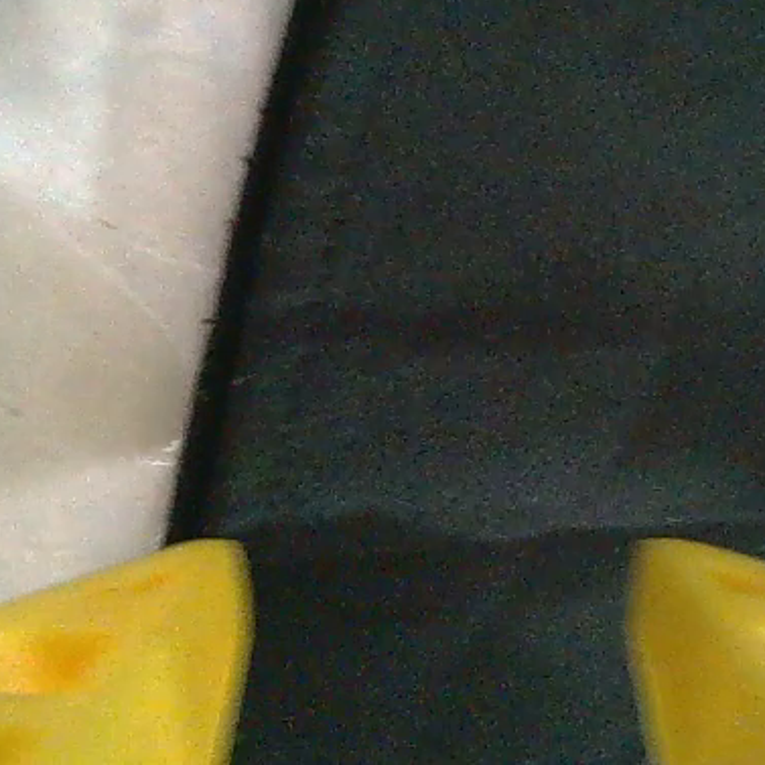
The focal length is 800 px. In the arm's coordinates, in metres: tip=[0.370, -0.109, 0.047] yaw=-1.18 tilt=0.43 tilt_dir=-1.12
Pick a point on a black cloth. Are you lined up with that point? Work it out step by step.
Black cloth: at (666, 212)
Where the gripper would land: (363, 464)
Offset right in the picture ≈ 0.047 m
Offset up in the picture ≈ 0.032 m
Picture right, in the arm's axes = (cos(yaw), sin(yaw)) = (cos(-1.18), sin(-1.18)) = (0.381, -0.925)
Picture up, in the arm's axes = (-sin(yaw), cos(yaw)) = (0.925, 0.381)
Move = offset right × picture right + offset up × picture up = 0.047 × (0.381, -0.925) + 0.032 × (0.925, 0.381) = (0.048, -0.031) m
Target = tip + move = (0.370, -0.109) + (0.048, -0.031) = (0.418, -0.140) m
Distance to move = √(0.048² + (-0.031)²) = 0.057 m
Lined up (within 0.02 m)? 0.057 ≥ 0.02, so no
